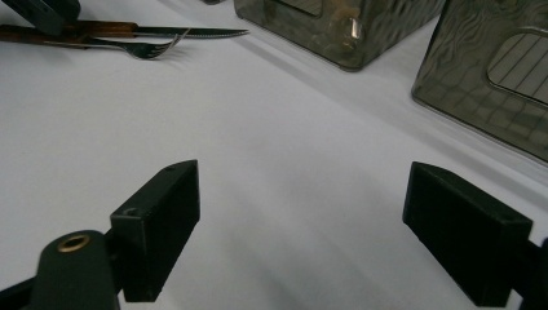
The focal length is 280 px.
At what distance from the camera does point (443,230) appear? Use a full sentence. -> Point (443,230) is at a depth of 3.1 in.
Can you measure point (443,230) to point (118,218)? Use a full sentence. -> Point (443,230) and point (118,218) are 3.4 in apart.
Point (499,118) is how far from the camera? Use a full sentence. -> Judging by eye, point (499,118) is 6.2 in from the camera.
